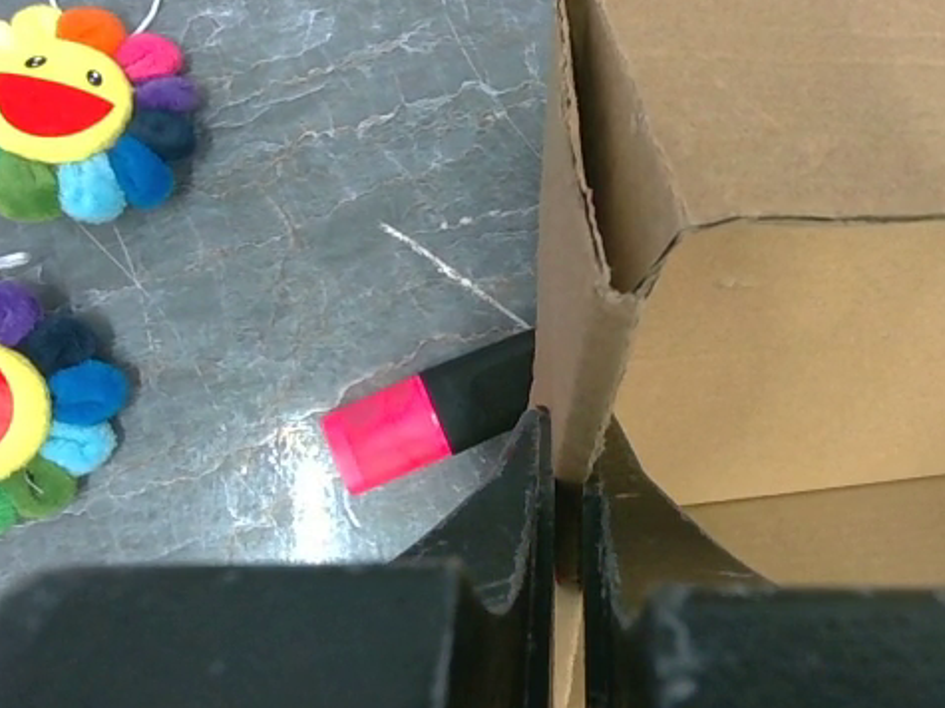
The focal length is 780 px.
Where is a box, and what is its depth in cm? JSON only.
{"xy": [914, 257], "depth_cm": 18.0}
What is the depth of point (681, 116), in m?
0.106
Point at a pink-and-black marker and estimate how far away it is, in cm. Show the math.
Position in the image: (462, 402)
Edges: (424, 372), (456, 451)
Apparent size = sqrt((456 - 424)**2 + (451 - 372)**2) = 85 px
Actual size ~ 2.6 cm
Depth = focal length * actual size / apparent size = 780 * 2.6 / 85 = 23.9 cm
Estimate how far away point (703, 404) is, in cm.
21.0
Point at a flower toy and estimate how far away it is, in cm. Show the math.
Position in the image: (28, 402)
Edges: (31, 293), (31, 518)
Apparent size = 518 - 293 = 225 px
Actual size ~ 6.4 cm
Depth = focal length * actual size / apparent size = 780 * 6.4 / 225 = 22.2 cm
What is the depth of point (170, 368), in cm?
23.7
